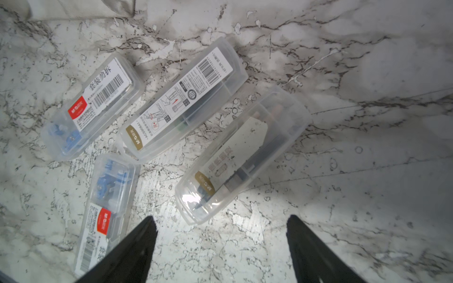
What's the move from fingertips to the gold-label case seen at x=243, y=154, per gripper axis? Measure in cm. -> right: 1.7, up: 1.8 and forward: 4.9
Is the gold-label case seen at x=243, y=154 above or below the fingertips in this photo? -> above
